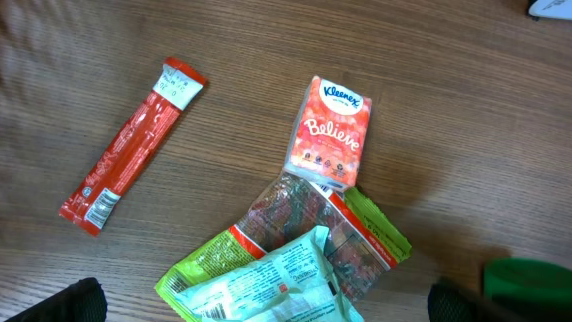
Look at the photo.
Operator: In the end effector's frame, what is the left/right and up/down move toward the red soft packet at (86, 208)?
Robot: 14.2 centimetres left, 5.8 centimetres down
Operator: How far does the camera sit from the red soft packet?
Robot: About 25.2 centimetres
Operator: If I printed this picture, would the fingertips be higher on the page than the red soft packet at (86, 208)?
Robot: No
